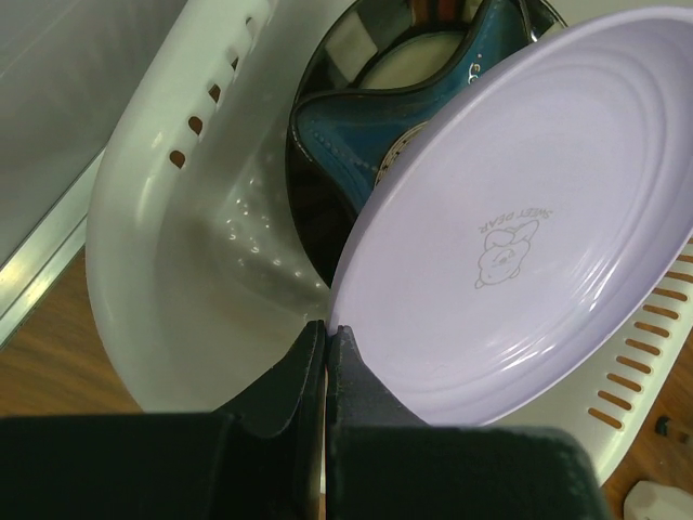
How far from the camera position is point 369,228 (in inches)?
4.64

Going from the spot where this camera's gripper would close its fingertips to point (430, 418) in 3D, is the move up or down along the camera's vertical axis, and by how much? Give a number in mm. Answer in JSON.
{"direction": "down", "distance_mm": 54}

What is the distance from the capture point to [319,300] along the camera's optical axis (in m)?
0.305

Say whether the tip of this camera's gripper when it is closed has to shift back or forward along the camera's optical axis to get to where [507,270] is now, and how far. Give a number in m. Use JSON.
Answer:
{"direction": "forward", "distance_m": 0.049}

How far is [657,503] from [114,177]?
0.613 metres

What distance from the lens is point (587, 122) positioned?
155 mm

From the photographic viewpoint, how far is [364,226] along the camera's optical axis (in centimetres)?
11.9

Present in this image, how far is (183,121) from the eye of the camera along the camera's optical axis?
0.124m

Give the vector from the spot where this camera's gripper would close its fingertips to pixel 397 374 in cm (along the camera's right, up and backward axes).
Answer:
(2.8, -2.5, -4.0)

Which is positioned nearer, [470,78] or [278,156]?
[470,78]

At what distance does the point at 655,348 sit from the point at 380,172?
186 millimetres

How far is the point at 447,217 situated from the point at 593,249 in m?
0.110

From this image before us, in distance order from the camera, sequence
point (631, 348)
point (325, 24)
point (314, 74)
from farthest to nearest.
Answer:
point (325, 24) → point (631, 348) → point (314, 74)

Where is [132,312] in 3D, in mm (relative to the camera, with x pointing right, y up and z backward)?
(-68, -15, -128)

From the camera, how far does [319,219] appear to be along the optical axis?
23.6 centimetres

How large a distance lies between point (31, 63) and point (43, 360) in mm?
176

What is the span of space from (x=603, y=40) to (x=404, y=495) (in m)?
0.143

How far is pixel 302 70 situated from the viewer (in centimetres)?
27.8

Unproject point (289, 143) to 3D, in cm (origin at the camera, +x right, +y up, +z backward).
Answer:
(-3.3, 6.2, -21.7)

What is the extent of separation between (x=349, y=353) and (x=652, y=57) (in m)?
0.138

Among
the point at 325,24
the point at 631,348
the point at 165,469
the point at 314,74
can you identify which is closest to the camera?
the point at 165,469

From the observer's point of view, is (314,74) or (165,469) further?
(314,74)

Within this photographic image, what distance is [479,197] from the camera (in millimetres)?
155

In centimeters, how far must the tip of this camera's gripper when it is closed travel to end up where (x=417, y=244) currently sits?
4.4

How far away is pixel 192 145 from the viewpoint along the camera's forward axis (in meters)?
0.131

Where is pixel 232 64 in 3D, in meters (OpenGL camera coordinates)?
(-0.038, 0.063, -0.133)
